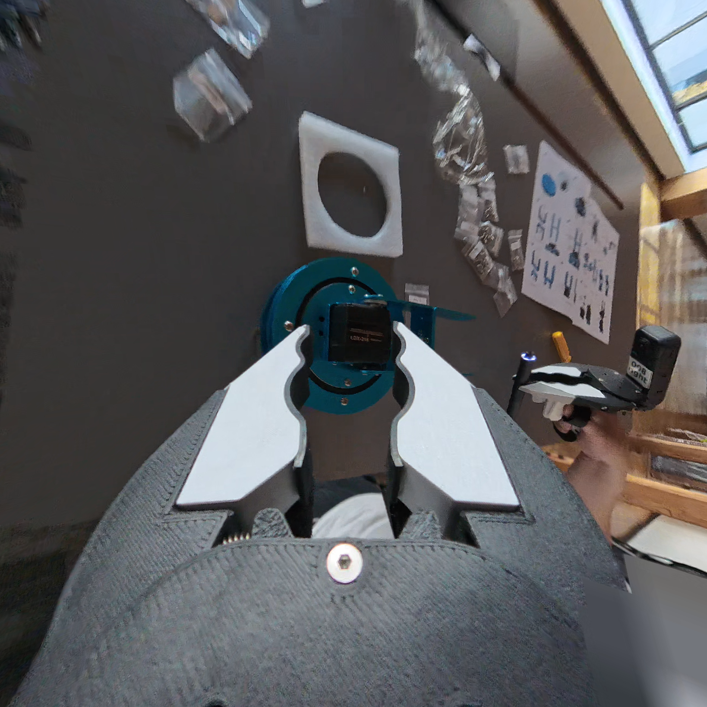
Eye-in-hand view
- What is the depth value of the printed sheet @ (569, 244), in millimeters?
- ~590 mm
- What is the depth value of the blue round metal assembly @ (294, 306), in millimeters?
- ~208 mm
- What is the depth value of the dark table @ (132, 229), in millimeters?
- ~217 mm
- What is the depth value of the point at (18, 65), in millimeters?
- ~185 mm
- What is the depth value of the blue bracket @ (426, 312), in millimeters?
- ~248 mm
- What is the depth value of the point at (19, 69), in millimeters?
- ~185 mm
